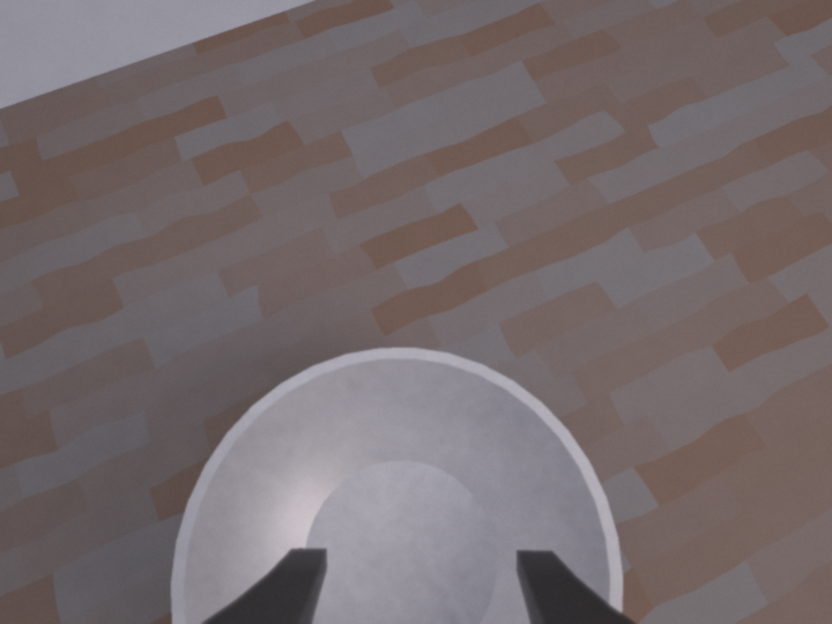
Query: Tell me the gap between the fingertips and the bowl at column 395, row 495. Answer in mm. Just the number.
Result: 62
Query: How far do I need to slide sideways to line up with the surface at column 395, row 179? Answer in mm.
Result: 10 to the left
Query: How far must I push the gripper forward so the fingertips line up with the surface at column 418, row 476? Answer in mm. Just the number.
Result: 62
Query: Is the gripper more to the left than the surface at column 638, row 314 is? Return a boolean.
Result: true
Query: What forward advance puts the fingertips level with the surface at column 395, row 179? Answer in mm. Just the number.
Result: 116
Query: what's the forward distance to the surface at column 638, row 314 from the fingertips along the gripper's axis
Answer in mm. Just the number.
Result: 92
